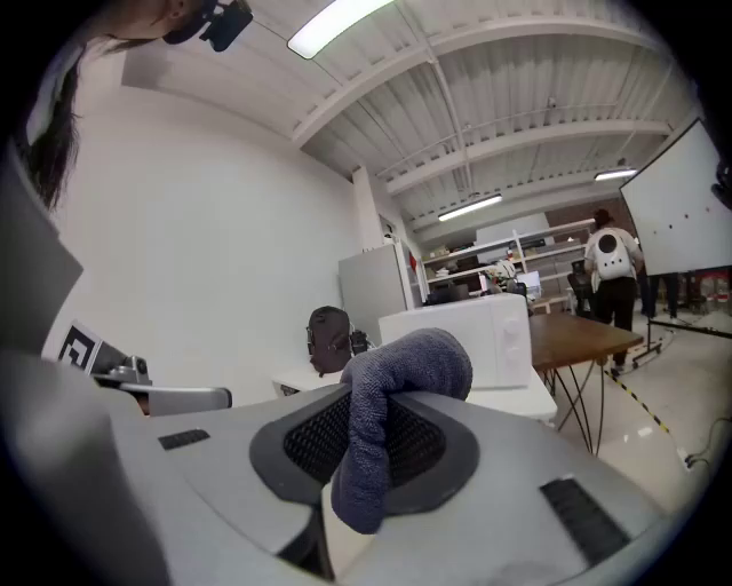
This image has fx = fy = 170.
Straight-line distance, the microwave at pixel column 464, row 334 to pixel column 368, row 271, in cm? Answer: 93 centimetres.
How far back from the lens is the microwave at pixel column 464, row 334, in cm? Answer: 43 centimetres.
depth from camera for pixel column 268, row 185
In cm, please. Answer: 106 centimetres.
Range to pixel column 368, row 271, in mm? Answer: 1281 millimetres.
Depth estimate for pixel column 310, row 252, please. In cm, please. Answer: 130 centimetres.
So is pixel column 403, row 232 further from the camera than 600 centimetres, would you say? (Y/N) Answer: N.
